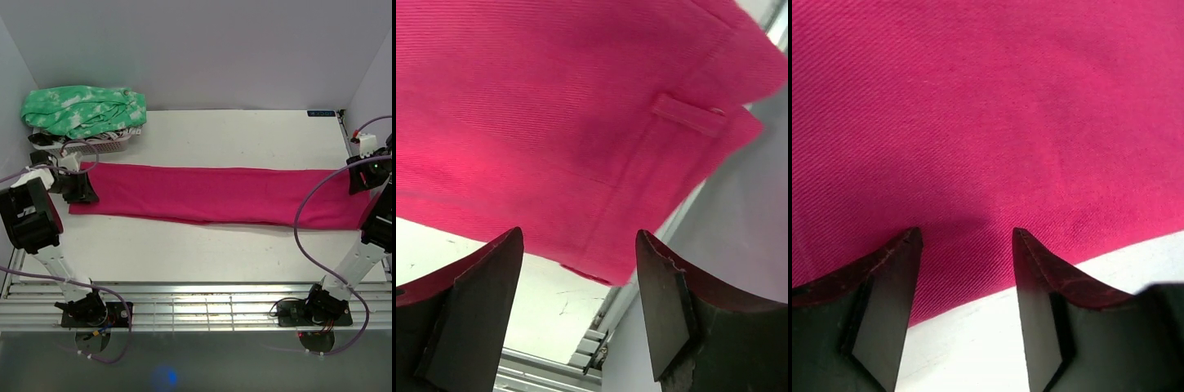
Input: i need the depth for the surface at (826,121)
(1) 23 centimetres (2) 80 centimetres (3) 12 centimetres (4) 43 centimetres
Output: 3
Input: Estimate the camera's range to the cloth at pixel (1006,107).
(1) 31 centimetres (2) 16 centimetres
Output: 2
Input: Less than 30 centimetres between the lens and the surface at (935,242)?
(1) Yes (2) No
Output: 1
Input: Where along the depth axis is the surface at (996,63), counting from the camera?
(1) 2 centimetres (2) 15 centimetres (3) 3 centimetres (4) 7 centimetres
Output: 2
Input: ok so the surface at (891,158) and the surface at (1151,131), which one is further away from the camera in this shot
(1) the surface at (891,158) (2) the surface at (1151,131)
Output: 2
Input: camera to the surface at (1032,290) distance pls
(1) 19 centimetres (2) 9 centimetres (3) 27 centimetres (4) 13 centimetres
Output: 2
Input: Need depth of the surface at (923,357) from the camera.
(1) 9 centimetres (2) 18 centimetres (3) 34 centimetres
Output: 2
